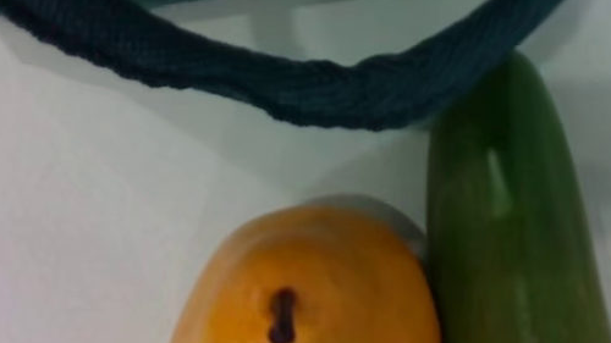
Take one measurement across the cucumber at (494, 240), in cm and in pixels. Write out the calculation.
Actual span ≈ 4.6 cm
Edges: (427, 255), (587, 221)
Apparent span = √((587 - 427)² + (255 - 221)²) = 164 px
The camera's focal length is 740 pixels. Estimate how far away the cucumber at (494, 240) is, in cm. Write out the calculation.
Depth = focal length · actual span / apparent span = 740 · 4.6 / 164 = 20.8 cm
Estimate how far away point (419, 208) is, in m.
0.25
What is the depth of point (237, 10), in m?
0.26
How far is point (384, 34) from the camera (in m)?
0.26
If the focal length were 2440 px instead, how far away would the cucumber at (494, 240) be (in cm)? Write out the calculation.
Depth = focal length · actual span / apparent span = 2440 · 4.6 / 164 = 68.4 cm
